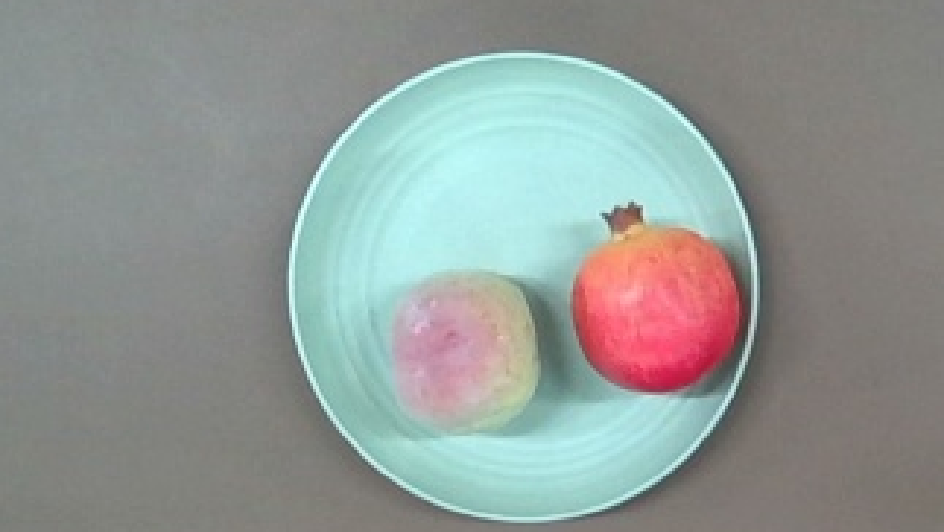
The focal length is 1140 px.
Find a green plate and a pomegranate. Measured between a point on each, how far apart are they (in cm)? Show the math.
Green plate: pixel (486, 165), depth: about 55.6 cm
Pomegranate: pixel (656, 302), depth: about 49.4 cm
Difference in the image plane: about 10.9 cm
Depth difference = 55.6 - 49.4 = 6.2 cm
Total distance = sqrt(difference in the image plane^2 + depth difference^2) = sqrt(10.9^2 + 6.2^2) = 12.5 cm
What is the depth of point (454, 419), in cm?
51.4
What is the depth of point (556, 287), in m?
0.563
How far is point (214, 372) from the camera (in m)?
0.579
